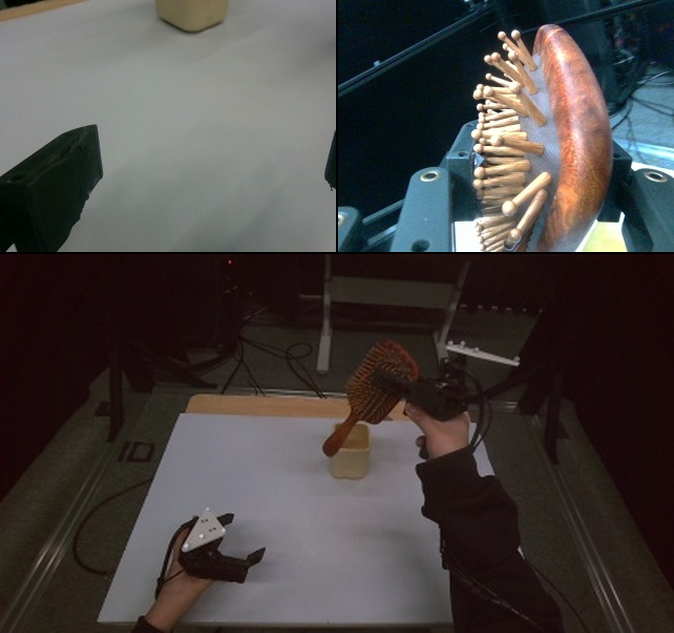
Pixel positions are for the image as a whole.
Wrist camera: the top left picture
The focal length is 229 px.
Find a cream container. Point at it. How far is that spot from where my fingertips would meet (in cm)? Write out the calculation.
Where the fingertips would meet: at (211, 141), depth ≈ 11.4 cm
Cream container: at (192, 14), depth ≈ 28.4 cm
Forward = object depth − fingertip depth = 28.4 − 11.4 = 17.0 cm
Right of the fingertips ≈ -0.9 cm
Down from the fingertips ≈ -14.7 cm
Distance = √(forward² + right² + down²) = √(17.0² + (-0.9)² + (-14.7)²) = 22.5 cm
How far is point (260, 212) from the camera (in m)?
0.152
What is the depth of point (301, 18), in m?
0.357
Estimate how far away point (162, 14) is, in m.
0.313
